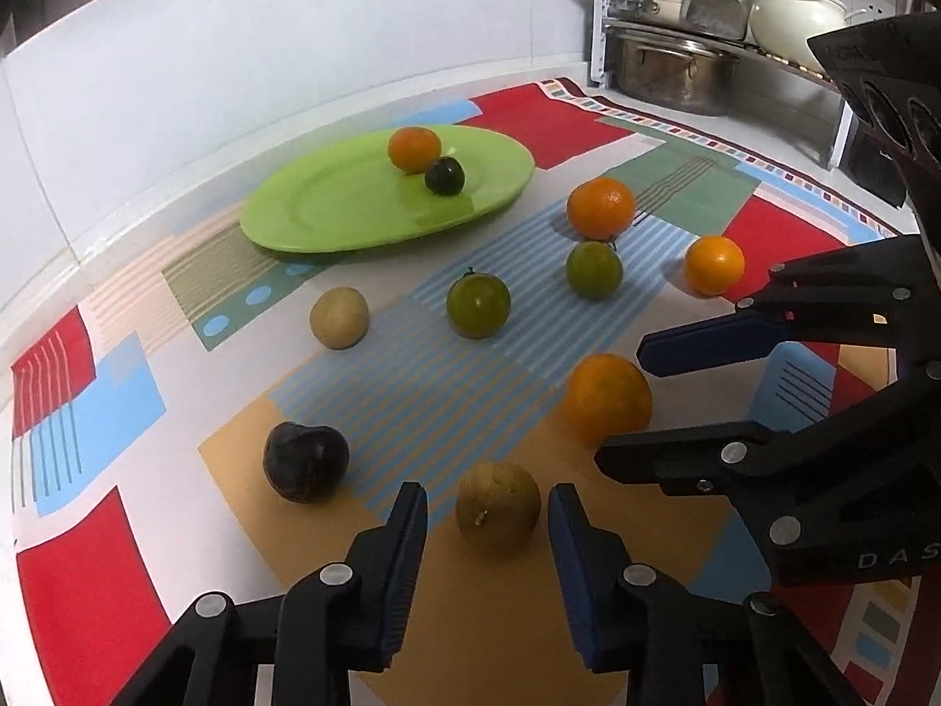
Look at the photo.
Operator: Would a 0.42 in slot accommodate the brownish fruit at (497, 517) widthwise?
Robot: No.
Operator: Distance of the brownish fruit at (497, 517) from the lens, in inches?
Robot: I'd estimate 4.6 in.
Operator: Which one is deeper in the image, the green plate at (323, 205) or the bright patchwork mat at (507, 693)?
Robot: It would be the green plate.
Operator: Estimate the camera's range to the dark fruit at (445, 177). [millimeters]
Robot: Its depth is about 262 mm.
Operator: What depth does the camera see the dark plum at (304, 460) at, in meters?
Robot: The camera is 0.130 m from the dark plum at (304, 460).
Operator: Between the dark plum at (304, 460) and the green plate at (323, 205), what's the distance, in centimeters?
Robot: Around 22.5 cm.
